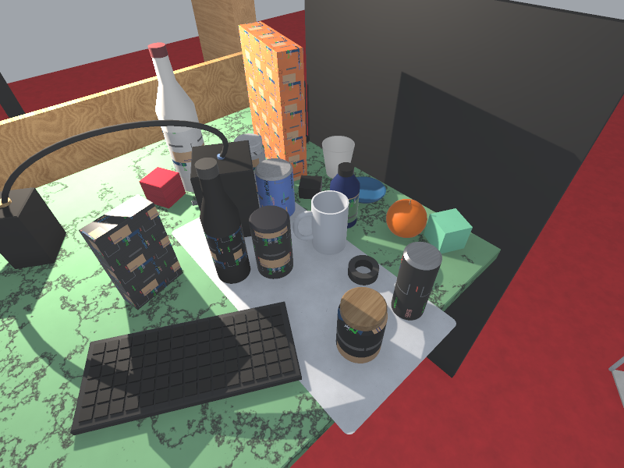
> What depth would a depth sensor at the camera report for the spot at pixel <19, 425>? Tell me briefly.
It's roughly 0.474 metres from the lens.
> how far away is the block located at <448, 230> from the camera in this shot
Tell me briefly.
I'd estimate 0.643 metres.
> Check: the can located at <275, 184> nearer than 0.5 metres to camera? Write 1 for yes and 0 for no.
0
